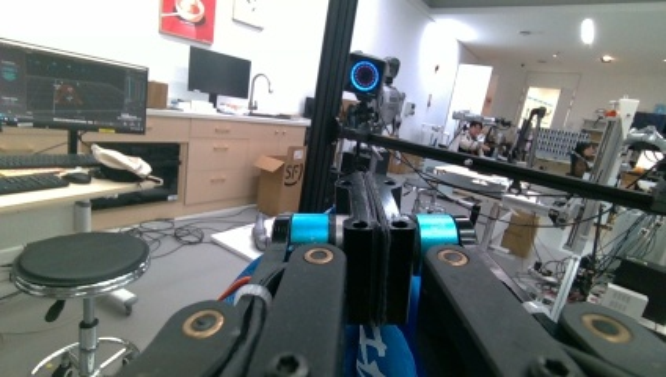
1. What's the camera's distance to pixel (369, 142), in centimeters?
124.2
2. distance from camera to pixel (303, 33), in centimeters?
366.2
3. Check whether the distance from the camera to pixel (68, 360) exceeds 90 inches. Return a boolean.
False
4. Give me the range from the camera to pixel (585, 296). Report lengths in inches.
84.2
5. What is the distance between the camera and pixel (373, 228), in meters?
0.085
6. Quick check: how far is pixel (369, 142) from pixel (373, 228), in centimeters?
117.6
